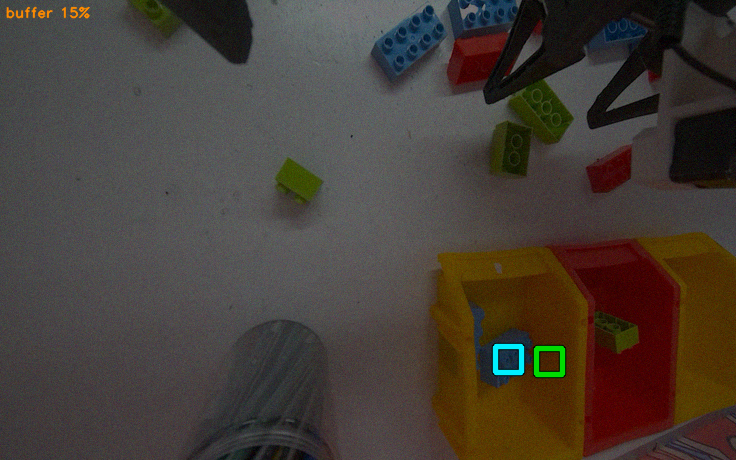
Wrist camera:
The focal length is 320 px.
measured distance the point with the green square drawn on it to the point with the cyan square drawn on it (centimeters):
5.0
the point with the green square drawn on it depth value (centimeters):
29.8
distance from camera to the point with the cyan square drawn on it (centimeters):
28.6
